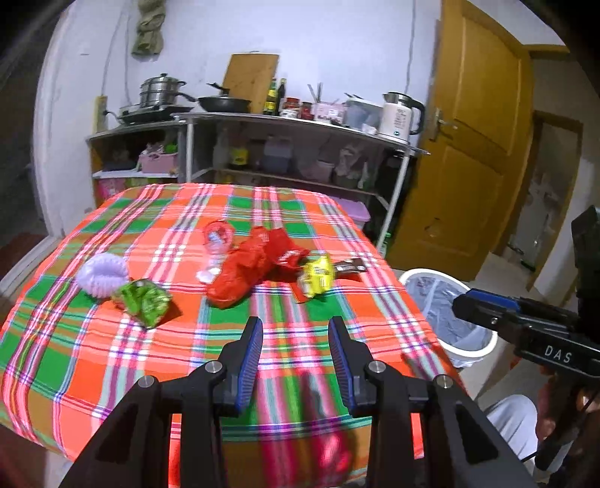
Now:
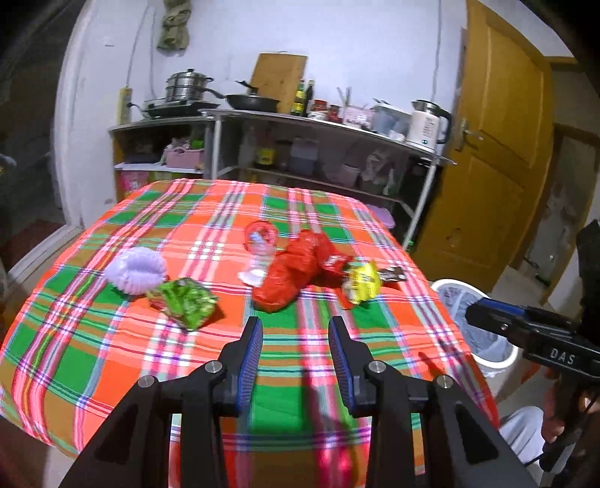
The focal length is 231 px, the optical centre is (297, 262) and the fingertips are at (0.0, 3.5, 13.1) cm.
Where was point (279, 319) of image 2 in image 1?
[232, 314]
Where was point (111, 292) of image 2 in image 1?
[83, 297]
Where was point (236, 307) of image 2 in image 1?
[193, 305]
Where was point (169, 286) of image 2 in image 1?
[127, 288]
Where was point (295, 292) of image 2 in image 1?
[247, 288]
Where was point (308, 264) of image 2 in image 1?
[257, 260]
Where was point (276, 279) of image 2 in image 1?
[226, 276]
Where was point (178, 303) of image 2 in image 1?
[135, 303]
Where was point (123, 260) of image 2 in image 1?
[88, 266]
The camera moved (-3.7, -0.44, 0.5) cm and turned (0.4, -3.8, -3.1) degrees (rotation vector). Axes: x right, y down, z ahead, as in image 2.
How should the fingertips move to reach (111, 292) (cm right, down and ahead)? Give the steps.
Match in image 1: (83, 297)
Lens distortion: too large to triangulate
Depth by eye ≈ 19.8 cm
Right of the camera ≈ -21.1 cm
Down from the camera ≈ 3.4 cm
From the fingertips = (right, down, depth) − fingertips = (-21.1, 3.4, 19.8) − (0.0, 3.5, 13.1) = (-21.1, -0.1, 6.7) cm
Would the fingertips close on that exact spot? no
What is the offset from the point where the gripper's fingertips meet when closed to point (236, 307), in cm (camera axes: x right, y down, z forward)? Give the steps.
Match in image 1: (193, 305)
Lens distortion: too large to triangulate
Depth by eye ≈ 23.1 cm
Right of the camera ≈ -6.3 cm
Down from the camera ≈ 4.7 cm
From the fingertips = (right, down, depth) − fingertips = (-6.3, 4.7, 23.1) − (0.0, 3.5, 13.1) = (-6.3, 1.2, 10.0) cm
Would the fingertips close on that exact spot? no
